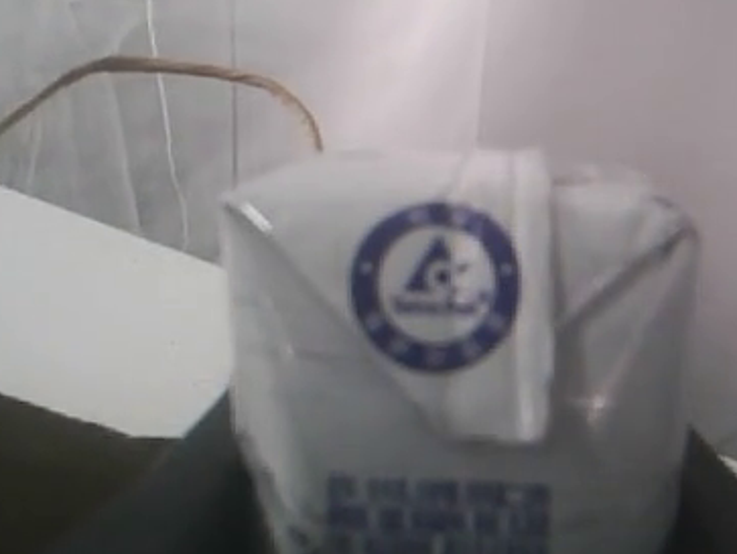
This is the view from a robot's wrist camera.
distance from camera to the surface at column 407, row 536? Answer in a sentence.
=> It's 8.3 centimeters away.
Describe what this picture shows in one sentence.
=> A blurry close-up shows a white carton with folded top flaps, a round blue logo and blue printed text, with a white flat-sided object and a curved brown cord or handle behind it against a pale background.
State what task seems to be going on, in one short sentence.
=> A gripper appears to be picking up or holding a drink carton.
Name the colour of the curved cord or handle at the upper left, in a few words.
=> Brown
